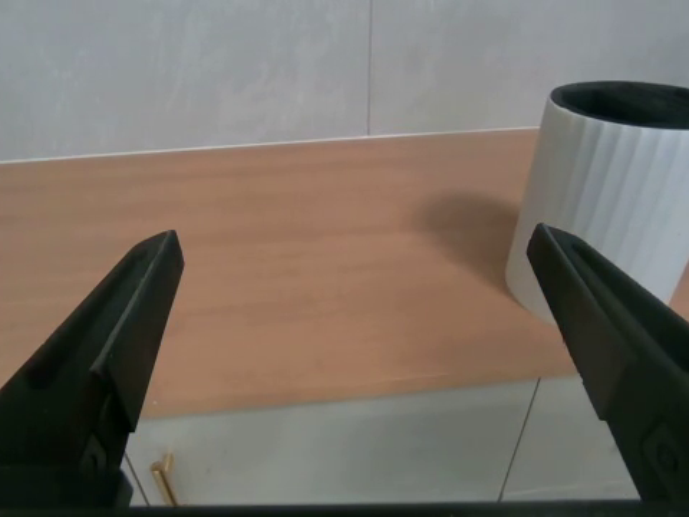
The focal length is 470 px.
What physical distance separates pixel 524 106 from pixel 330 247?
55.1cm

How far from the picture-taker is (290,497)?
0.48m

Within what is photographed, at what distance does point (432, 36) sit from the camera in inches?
31.09

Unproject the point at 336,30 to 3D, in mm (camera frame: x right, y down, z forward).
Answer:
(-13, -368, 759)

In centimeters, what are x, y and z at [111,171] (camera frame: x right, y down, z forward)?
(-37.5, -14.0, 73.6)

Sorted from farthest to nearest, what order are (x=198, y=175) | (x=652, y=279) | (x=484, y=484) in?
(x=198, y=175) → (x=484, y=484) → (x=652, y=279)

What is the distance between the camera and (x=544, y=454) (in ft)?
1.70

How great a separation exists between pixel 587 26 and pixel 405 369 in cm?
74.7

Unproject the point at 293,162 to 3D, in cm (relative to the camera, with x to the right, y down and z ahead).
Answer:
(-8.2, -15.4, 75.8)

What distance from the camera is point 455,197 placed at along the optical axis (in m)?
0.66

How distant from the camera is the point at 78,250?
0.55m

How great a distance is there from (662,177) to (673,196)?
0.058 ft

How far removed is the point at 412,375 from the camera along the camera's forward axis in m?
0.40

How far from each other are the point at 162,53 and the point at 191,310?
0.49m

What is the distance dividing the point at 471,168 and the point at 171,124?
1.670ft

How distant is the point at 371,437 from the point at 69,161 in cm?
68.8

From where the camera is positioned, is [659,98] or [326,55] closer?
[659,98]

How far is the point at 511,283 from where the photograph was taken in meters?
0.48

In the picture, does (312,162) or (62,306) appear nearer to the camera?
(62,306)

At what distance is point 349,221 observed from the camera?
605 millimetres

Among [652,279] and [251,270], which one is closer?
[652,279]

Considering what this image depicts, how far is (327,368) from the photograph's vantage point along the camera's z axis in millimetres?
402

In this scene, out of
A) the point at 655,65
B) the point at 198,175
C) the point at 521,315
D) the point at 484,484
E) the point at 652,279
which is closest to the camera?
the point at 652,279
